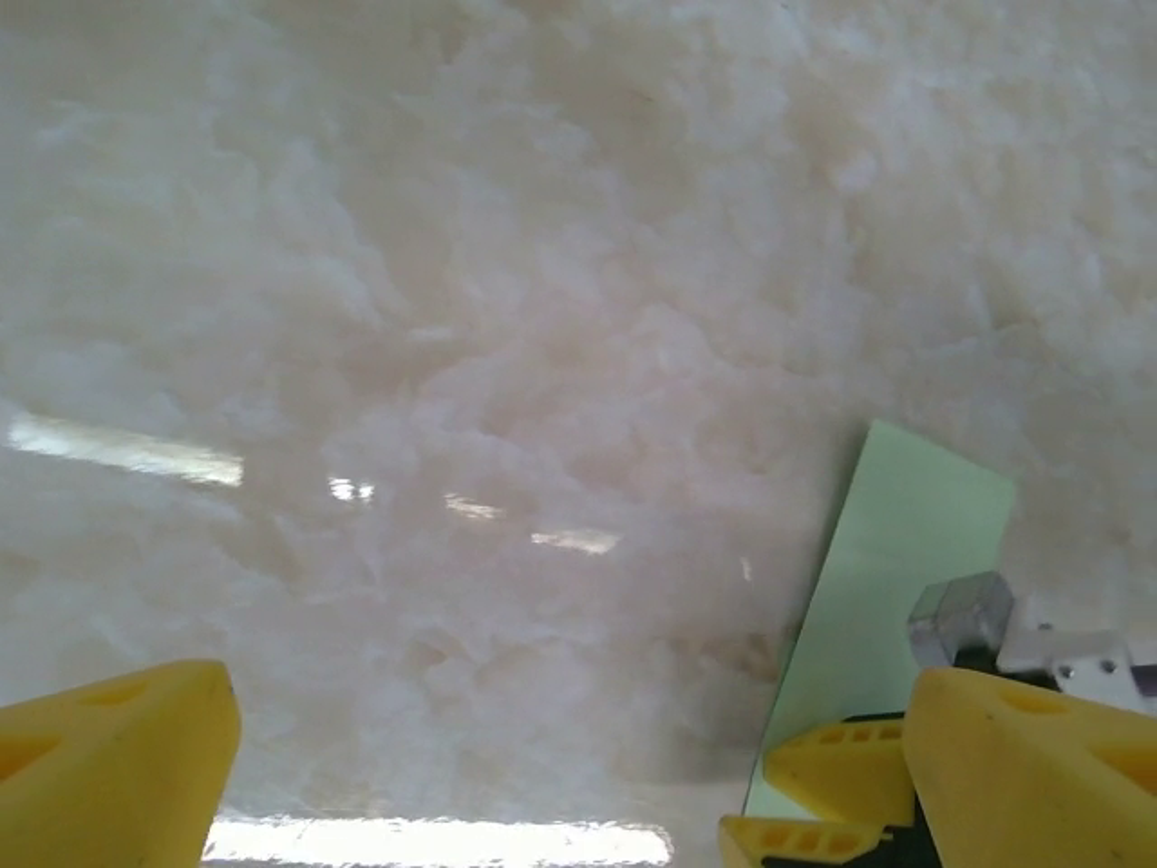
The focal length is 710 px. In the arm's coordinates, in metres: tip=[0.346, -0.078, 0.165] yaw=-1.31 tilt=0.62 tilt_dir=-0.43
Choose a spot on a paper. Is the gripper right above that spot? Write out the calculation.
Paper: pixel (926, 514)
Where the gripper would land: (378, 545)
Error right in the image ≈ 0.240 m
Error up in the image ≈ 0.004 m
Image right, in the arm's axes = (cos(yaw), sin(yaw)) = (cos(-1.31), sin(-1.31)) = (0.258, -0.966)
Image up, in the arm's axes = (-sin(yaw), cos(yaw)) = (0.966, 0.258)
Move = error right · image right + error up · image up = 0.240 · (0.258, -0.966) + 0.004 · (0.966, 0.258) = (0.066, -0.231) m
New position = tip + move = (0.346, -0.078) + (0.066, -0.231) = (0.412, -0.309) m
Length of the move = √(0.066² + (-0.231)²) = 0.240 m
Lined up (within 0.02 m)? 0.240 ≥ 0.02, so no
